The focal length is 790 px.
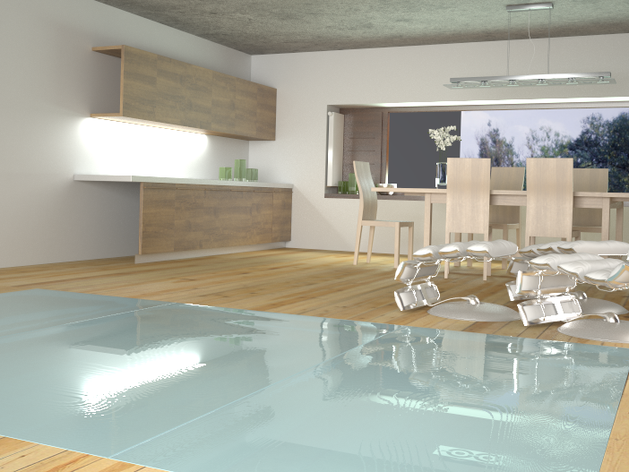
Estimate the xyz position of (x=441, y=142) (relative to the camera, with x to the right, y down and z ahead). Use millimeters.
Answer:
(1189, -876, 7457)

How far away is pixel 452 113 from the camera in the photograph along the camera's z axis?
952cm

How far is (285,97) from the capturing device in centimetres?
995

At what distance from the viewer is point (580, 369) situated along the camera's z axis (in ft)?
10.7

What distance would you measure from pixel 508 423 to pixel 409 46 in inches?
291

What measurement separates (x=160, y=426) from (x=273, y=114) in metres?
7.95

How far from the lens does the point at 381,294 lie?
552 cm

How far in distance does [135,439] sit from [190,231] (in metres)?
5.81

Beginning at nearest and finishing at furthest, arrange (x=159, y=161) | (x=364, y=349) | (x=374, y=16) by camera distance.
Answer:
(x=364, y=349) < (x=374, y=16) < (x=159, y=161)

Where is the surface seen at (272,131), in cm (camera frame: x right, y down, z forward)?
(-53, -132, 995)

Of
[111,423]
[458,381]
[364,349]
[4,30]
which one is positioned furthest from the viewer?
[4,30]

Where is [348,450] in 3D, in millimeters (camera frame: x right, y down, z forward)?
(90, 566, 2125)

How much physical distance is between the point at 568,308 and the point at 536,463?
8.34 ft

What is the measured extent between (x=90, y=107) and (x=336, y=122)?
11.2 ft

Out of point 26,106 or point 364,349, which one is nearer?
point 364,349

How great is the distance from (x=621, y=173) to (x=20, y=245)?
6.27 meters

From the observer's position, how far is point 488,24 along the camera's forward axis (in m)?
8.02

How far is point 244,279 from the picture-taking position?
6.15 m

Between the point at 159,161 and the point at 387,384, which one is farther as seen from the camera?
the point at 159,161

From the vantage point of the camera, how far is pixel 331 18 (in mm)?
7889

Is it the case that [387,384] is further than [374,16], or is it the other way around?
[374,16]

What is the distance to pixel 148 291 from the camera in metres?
5.27

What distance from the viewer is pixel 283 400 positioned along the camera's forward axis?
2608mm
